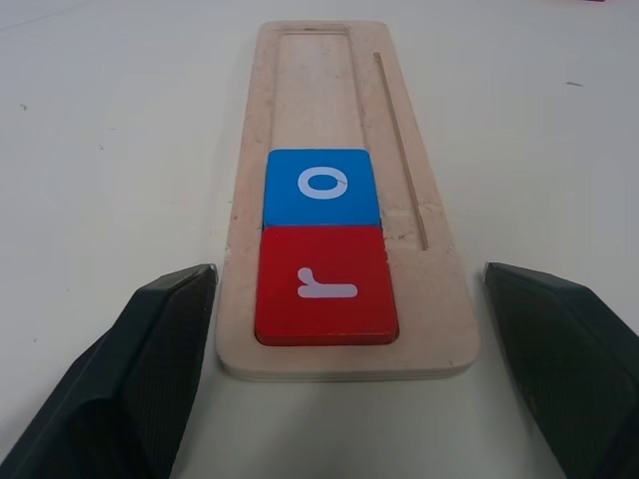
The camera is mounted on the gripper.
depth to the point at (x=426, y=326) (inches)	3.5
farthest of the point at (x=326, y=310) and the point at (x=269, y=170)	point at (x=269, y=170)
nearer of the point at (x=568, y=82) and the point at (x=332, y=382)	point at (x=332, y=382)
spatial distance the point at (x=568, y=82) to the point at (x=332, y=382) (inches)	6.5
